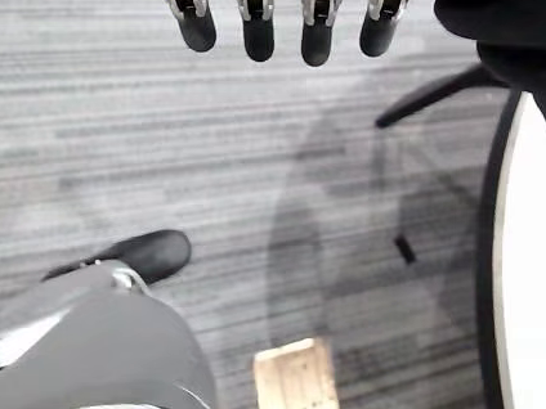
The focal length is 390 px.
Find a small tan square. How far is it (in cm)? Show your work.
Pixel: (295, 405)
Endpoints: (257, 395), (334, 382)
Size in pixels = √((334 - 257)² + (395 - 382)²) = 78 px
Actual size ≈ 10.8 cm
Distance = focal length · actual size / size in pixels = 390 · 10.8 / 78 = 54.0 cm
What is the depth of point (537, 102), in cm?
7.8
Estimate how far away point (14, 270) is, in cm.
48.7
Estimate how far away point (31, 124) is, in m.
0.526
